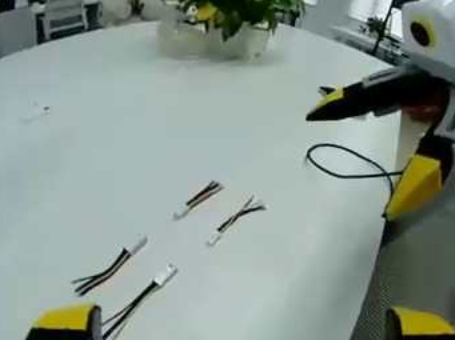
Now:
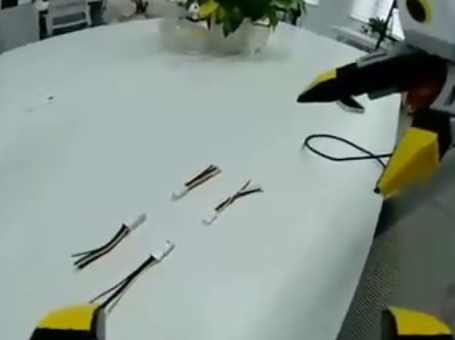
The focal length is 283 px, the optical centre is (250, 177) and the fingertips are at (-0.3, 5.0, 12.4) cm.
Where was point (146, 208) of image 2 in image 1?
[147, 230]
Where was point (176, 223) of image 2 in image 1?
[178, 245]
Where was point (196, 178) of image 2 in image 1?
[198, 195]
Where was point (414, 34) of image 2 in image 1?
[417, 56]
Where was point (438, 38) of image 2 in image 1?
[441, 61]
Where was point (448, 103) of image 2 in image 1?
[451, 128]
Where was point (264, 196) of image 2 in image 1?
[267, 213]
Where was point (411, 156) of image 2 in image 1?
[416, 183]
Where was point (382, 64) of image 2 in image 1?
[386, 84]
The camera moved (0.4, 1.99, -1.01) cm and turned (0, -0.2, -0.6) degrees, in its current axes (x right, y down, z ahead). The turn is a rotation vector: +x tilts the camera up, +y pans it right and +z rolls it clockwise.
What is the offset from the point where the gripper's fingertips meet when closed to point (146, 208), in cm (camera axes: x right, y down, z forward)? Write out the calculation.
Match in image 1: (147, 230)
Lens distortion: small
Corrected for the turn = (147, 230) rotated by (0, 0.2, 0.6) degrees = (148, 229)
Parallax in y = 229 - 208 = 21 px
Pixels from centre = 229 - 177 = 52 px
Depth = (focal length * move down - pixels from centre * move ahead) / parallax = (283 * 1.99 - 52 * (-1.01)) / 21 = (563.17 - (-52.52)) / 21 = 615.69 / 21 = 29.3 cm
Right of the camera: about -11.4 cm
Down from the camera: about 3.4 cm
Offset = (right, down, depth) - fingertips = (-11.4, 3.4, 29.3) - (-0.3, 5.0, 12.4) = (-11.1, -1.6, 16.9) cm
Between the fingers? no
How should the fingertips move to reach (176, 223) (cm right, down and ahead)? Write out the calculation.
Match in image 1: (178, 245)
Lens distortion: too large to triangulate
Depth by eye: about 28.6 cm
Right of the camera: about -7.7 cm
Down from the camera: about 4.8 cm
Offset = (right, down, depth) - fingertips = (-7.7, 4.8, 28.6) - (-0.3, 5.0, 12.4) = (-7.4, -0.2, 16.2) cm
Between the fingers? no
